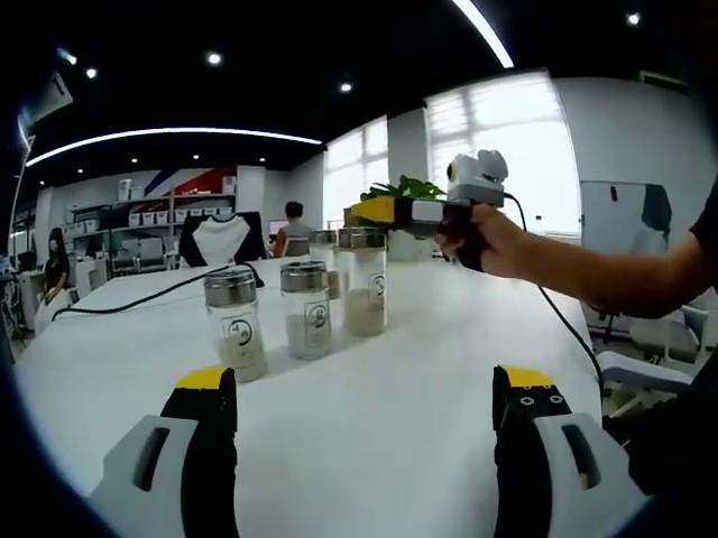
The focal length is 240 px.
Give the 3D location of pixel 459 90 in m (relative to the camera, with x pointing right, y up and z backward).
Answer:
(1.110, 2.115, -2.054)

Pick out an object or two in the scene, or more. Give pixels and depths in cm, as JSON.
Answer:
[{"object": "bench", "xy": [426, 369], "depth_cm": 18.6}]

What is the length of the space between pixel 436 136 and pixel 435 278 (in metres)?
2.517

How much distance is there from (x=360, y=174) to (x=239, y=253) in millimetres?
2884

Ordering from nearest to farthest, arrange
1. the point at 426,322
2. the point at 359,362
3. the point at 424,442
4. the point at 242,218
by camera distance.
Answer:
the point at 424,442, the point at 359,362, the point at 426,322, the point at 242,218

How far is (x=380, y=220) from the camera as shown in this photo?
0.246 metres

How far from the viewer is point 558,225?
161.1 centimetres

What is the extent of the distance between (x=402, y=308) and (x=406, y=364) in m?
0.162

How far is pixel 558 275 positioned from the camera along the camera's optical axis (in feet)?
0.622

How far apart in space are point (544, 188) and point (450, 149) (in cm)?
115.8

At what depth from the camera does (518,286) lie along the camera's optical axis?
0.474 meters

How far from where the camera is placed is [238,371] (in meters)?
0.152

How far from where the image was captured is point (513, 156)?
1.825 m

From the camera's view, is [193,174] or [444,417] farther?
[193,174]

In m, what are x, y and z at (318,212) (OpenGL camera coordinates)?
(-0.927, 1.069, -4.399)

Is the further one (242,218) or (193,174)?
(193,174)

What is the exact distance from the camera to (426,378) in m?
0.171

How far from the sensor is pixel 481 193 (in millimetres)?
231
